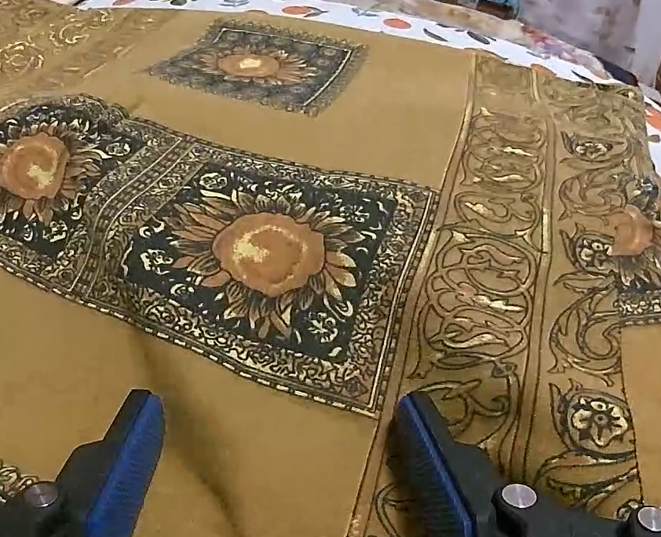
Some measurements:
<question>Estimate how far from the lens pixel (270,474) is.</question>
<answer>Pixel (270,474) sits about 11.3 centimetres away.</answer>
<question>Estimate how far from the lens pixel (417,6) is.</question>
<answer>Pixel (417,6) sits about 117.3 centimetres away.</answer>
<question>Estimate how far from the lens pixel (569,321) is.</question>
<answer>Pixel (569,321) sits about 15.2 centimetres away.</answer>
<question>Estimate how far from the lens pixel (96,469) is.</question>
<answer>Pixel (96,469) sits about 8.1 centimetres away.</answer>
<question>Estimate how far from the lens pixel (404,370) is.</question>
<answer>Pixel (404,370) sits about 13.8 centimetres away.</answer>
<question>Estimate how far from the lens pixel (557,69) is.</question>
<answer>Pixel (557,69) sits about 32.4 centimetres away.</answer>
